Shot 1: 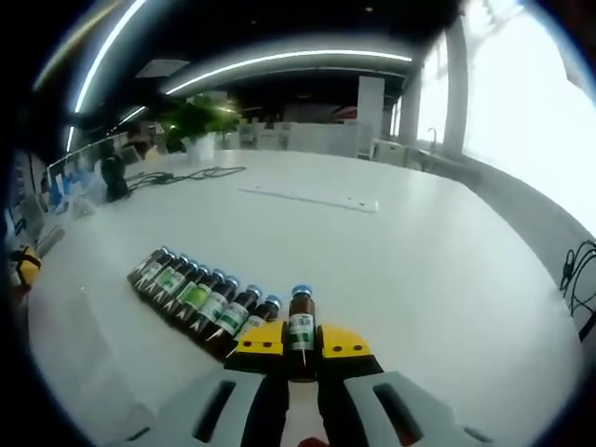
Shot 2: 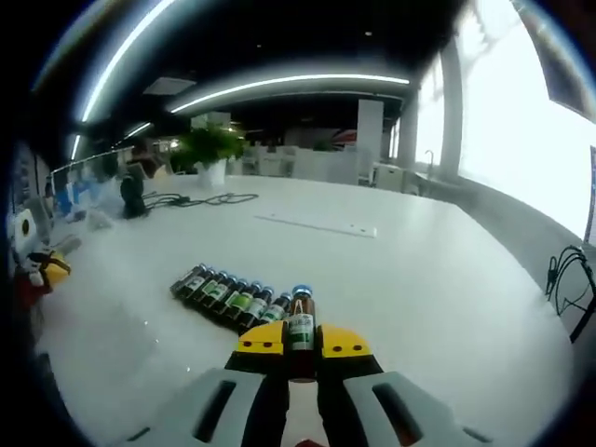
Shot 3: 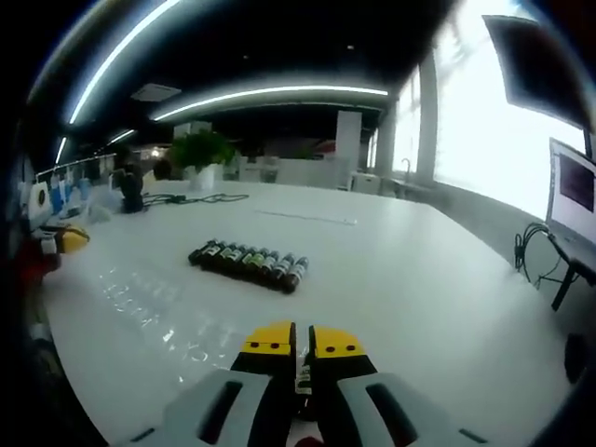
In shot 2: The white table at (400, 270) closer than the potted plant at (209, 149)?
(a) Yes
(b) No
a
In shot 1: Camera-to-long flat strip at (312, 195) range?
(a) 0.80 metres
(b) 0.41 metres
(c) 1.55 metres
b
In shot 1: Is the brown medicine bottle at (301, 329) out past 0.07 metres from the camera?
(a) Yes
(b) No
a
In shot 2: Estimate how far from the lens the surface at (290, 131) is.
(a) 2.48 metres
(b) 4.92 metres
b
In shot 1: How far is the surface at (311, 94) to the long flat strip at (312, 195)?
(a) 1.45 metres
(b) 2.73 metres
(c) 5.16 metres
c
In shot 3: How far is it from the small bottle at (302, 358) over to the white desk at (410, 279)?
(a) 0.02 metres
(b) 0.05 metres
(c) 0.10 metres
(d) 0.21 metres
d
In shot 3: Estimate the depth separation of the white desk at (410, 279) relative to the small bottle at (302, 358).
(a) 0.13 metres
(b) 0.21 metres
a
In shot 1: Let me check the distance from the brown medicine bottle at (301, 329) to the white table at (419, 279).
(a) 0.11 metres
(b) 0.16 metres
b
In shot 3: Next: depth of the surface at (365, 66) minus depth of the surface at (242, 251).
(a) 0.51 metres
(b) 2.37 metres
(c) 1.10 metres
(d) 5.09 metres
b
